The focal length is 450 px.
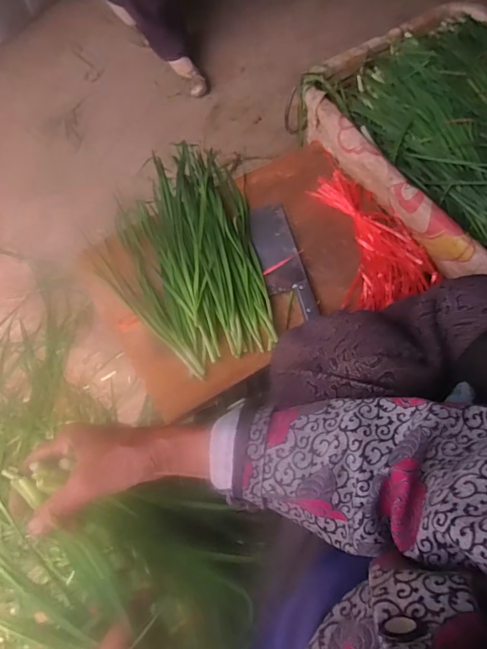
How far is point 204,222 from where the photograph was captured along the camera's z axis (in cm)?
80.2

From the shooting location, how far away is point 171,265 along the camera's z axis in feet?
2.55

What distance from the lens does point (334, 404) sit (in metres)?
0.41

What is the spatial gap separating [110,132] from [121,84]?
8.22 inches

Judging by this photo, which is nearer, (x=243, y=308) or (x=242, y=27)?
(x=243, y=308)

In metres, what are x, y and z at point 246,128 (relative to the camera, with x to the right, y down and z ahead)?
(0.019, -0.591, 1.426)

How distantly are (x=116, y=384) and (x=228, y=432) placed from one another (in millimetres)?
692

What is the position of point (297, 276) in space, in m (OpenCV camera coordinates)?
(0.095, -0.077, 0.765)

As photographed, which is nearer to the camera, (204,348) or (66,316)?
(204,348)

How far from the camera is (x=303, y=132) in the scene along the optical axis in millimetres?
964

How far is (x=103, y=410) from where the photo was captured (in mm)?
1004

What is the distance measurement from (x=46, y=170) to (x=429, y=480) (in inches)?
53.94

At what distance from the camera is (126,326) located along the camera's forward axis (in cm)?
74.2

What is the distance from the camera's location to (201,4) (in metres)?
1.69

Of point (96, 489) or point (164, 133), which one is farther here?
point (164, 133)

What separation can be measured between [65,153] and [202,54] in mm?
600

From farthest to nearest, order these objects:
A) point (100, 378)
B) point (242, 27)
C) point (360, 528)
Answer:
point (242, 27), point (100, 378), point (360, 528)

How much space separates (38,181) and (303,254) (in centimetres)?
92.1

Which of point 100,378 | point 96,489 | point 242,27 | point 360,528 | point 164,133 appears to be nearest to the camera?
point 360,528

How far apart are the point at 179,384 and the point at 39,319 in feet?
2.00

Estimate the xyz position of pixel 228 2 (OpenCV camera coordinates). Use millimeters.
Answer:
(-42, -1136, 1696)

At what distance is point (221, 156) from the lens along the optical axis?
137.9 cm

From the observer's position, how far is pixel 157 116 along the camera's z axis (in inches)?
57.30
